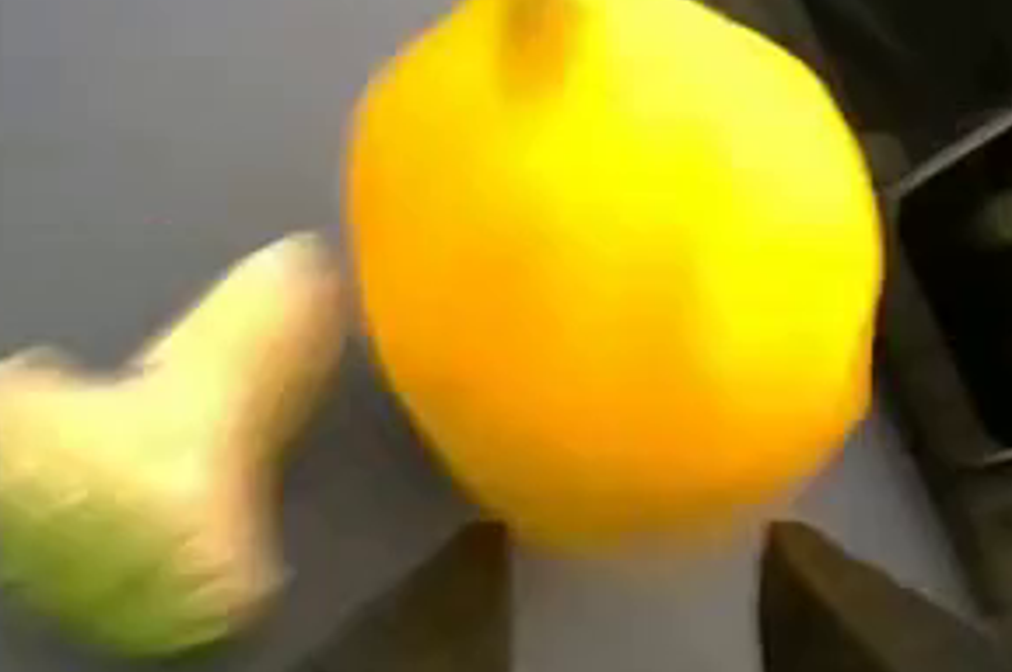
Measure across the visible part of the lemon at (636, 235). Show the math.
Real size: about 4.5 cm
Endpoints: (425, 438), (809, 70)
Apparent size = sqrt((809 - 425)^2 + (438 - 70)^2) = 532 px
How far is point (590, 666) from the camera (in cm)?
13.0
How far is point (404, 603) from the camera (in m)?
0.082
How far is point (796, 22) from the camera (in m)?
0.200
